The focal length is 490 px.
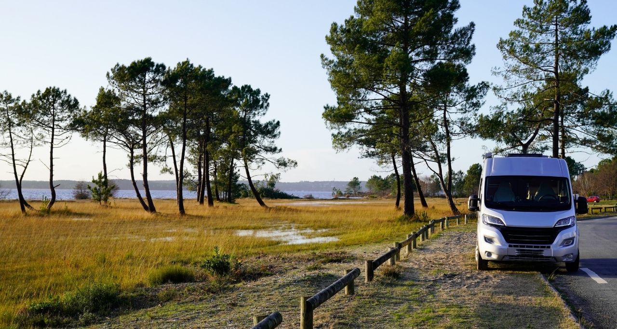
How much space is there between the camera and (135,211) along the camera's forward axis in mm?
39031

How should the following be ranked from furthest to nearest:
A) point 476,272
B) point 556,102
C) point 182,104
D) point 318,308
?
point 182,104 → point 556,102 → point 476,272 → point 318,308

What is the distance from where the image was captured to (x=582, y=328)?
250 inches

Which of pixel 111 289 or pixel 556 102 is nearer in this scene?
pixel 111 289

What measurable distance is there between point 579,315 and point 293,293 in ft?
15.5

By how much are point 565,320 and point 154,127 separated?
33752 millimetres

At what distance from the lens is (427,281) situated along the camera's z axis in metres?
10.0

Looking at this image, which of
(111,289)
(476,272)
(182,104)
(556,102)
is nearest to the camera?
(111,289)

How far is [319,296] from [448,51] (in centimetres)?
2230

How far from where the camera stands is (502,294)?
28.7 feet

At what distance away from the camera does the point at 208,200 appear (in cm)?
4662

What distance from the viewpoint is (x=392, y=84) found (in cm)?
2478

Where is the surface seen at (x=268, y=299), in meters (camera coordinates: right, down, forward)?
(-0.71, 2.41, 8.75)

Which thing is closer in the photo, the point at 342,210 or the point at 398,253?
the point at 398,253

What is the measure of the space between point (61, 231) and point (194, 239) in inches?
322

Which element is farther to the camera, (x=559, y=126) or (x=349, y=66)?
(x=559, y=126)

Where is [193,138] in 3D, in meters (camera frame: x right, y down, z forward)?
(-10.32, -2.36, 43.84)

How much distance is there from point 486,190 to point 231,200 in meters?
51.5

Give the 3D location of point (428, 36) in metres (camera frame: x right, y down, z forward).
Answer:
(6.16, -6.58, 25.11)

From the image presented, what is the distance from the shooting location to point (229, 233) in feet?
74.1

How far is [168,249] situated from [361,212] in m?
24.8

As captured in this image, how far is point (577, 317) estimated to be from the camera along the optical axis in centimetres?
705

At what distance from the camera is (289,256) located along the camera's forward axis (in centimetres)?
1464
